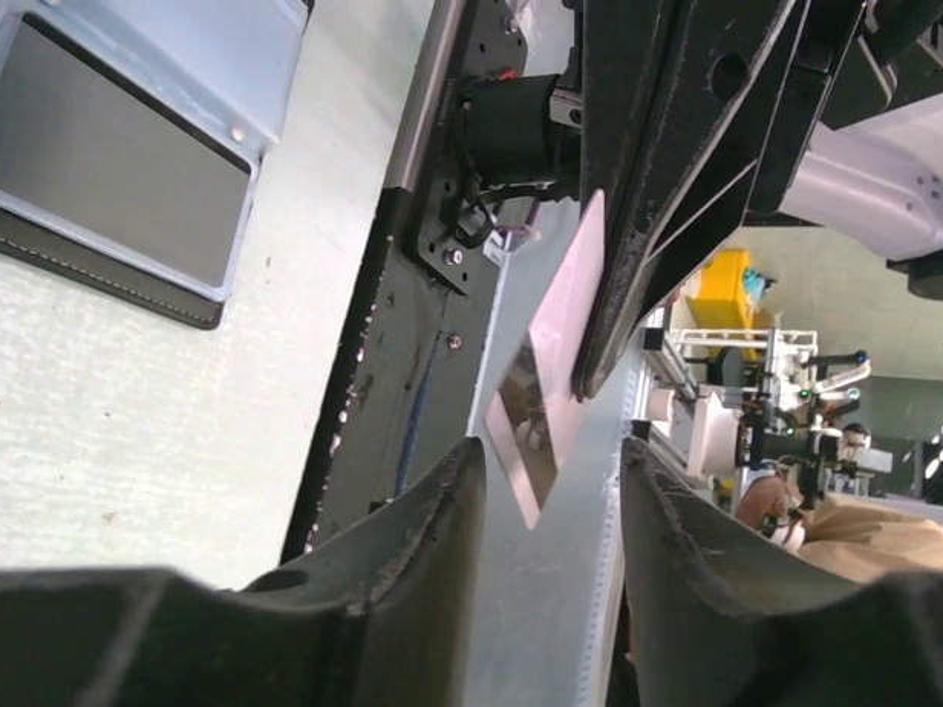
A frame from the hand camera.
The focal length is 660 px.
Q: Checking: how far is the grey-silver credit card from my camera right now?
A: approx. 14.2 centimetres
Q: Sideways distance, fingertips to the grey-silver credit card?
A: 0.4 centimetres left
